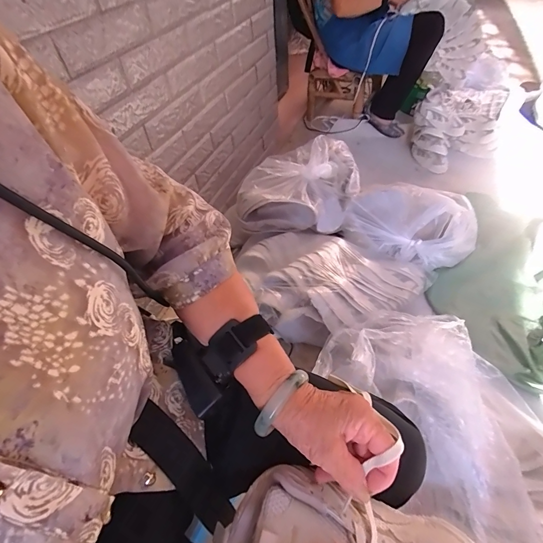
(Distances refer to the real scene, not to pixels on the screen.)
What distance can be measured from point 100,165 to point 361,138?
156.4 cm

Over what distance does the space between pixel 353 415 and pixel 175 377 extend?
0.536ft

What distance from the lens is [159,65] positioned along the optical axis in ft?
2.348

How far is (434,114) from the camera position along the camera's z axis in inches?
52.90

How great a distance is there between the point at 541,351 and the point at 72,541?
999 millimetres

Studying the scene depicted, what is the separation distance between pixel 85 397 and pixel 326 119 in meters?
1.768

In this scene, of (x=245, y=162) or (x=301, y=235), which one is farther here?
(x=245, y=162)

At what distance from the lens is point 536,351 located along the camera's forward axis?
2.642ft

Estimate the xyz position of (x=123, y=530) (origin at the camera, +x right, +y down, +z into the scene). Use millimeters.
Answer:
(-104, 182, 227)

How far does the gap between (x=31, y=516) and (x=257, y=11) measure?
132.8 cm

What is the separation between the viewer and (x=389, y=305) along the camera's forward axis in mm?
800

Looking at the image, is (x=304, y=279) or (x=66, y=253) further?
(x=304, y=279)

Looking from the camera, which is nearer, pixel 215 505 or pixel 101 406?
pixel 101 406

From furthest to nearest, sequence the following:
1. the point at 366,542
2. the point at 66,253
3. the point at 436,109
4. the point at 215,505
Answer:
1. the point at 436,109
2. the point at 215,505
3. the point at 366,542
4. the point at 66,253

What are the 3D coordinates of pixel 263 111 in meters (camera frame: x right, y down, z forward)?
(-0.032, -0.629, 1.271)

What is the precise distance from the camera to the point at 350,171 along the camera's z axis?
0.956 meters

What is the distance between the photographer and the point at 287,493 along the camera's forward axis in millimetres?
276

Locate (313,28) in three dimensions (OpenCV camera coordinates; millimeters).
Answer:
(191, -1097, 1457)

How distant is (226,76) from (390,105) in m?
1.089

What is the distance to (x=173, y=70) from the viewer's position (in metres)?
0.758

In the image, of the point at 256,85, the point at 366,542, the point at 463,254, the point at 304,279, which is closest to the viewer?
the point at 366,542

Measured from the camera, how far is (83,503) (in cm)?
16.6

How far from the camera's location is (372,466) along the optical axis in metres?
0.270
